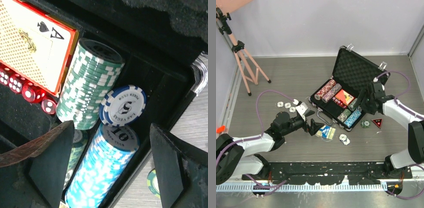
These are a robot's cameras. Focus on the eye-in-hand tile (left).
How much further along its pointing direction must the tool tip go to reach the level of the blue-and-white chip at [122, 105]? 1.9 centimetres
